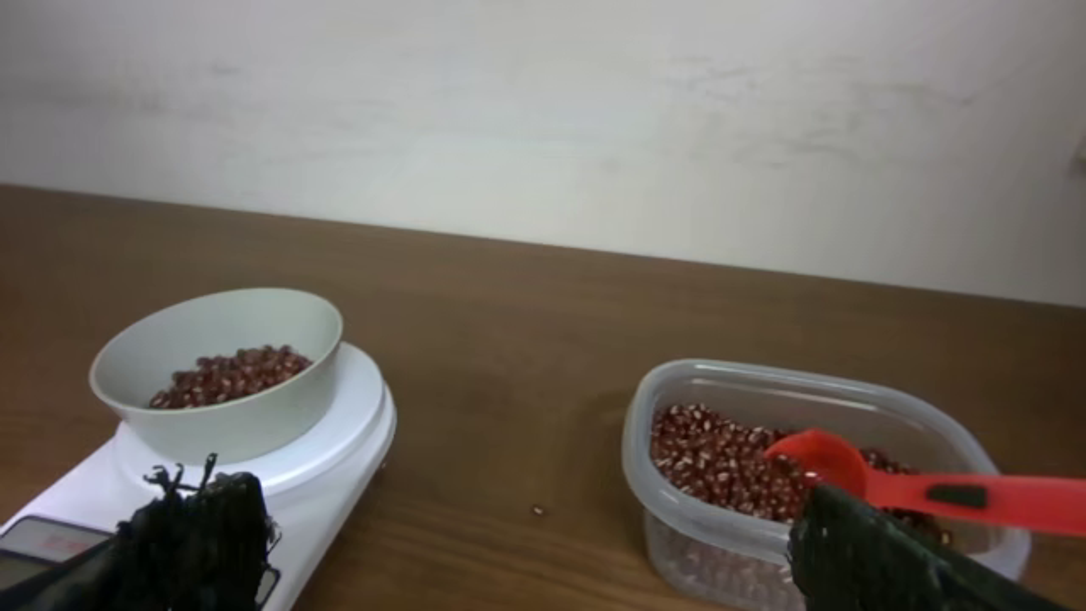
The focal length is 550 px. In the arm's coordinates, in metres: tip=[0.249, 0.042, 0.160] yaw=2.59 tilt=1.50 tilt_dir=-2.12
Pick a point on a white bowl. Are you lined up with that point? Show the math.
White bowl: pixel (221, 323)
Spot straight below the gripper: below the image
Offset right in the image: about -0.199 m
Offset up in the image: about 0.225 m
Image right, in the arm's axes = (cos(yaw), sin(yaw)) = (cos(2.59), sin(2.59)) = (-0.852, 0.524)
Image up, in the arm's axes = (-sin(yaw), cos(yaw)) = (-0.524, -0.852)
Move = offset right * image right + offset up * image up = -0.199 * (-0.852, 0.524) + 0.225 * (-0.524, -0.852) = (0.052, -0.296) m
Goal = tip + move = (0.249, 0.042) + (0.052, -0.296) = (0.301, -0.254) m
Length of the move = sqrt(0.052^2 + (-0.296)^2) = 0.301 m
Lined up (within 0.02 m)? 0.301 >= 0.02, so no
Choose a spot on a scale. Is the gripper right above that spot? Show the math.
Scale: pixel (314, 474)
Spot straight below the gripper: below the image
Offset right in the image: about -0.117 m
Offset up in the image: about 0.142 m
Image right, in the arm's axes = (cos(yaw), sin(yaw)) = (cos(2.59), sin(2.59)) = (-0.852, 0.524)
Image up, in the arm's axes = (-sin(yaw), cos(yaw)) = (-0.524, -0.852)
Move = offset right * image right + offset up * image up = -0.117 * (-0.852, 0.524) + 0.142 * (-0.524, -0.852) = (0.025, -0.182) m
Goal = tip + move = (0.249, 0.042) + (0.025, -0.182) = (0.274, -0.140) m
Length of the move = sqrt(0.025^2 + (-0.182)^2) = 0.184 m
Lined up (within 0.02 m)? 0.184 >= 0.02, so no
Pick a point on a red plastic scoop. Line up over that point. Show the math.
Red plastic scoop: pixel (1039, 503)
Spot straight below the gripper: below the image
Offset right in the image: about 0.185 m
Offset up in the image: about 0.077 m
Image right, in the arm's axes = (cos(yaw), sin(yaw)) = (cos(2.59), sin(2.59)) = (-0.852, 0.524)
Image up, in the arm's axes = (-sin(yaw), cos(yaw)) = (-0.524, -0.852)
Move = offset right * image right + offset up * image up = 0.185 * (-0.852, 0.524) + 0.077 * (-0.524, -0.852) = (-0.198, 0.031) m
Goal = tip + move = (0.249, 0.042) + (-0.198, 0.031) = (0.051, 0.073) m
Length of the move = sqrt((-0.198)^2 + 0.031^2) = 0.200 m
Lined up to begin with (within 0.02 m)? 0.200 >= 0.02, so no
